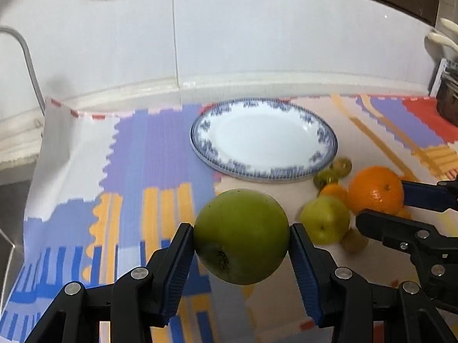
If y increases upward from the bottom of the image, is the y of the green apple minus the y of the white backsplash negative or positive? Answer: Negative
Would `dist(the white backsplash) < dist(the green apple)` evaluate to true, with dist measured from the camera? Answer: No
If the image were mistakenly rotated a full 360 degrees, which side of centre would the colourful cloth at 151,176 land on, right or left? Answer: Left
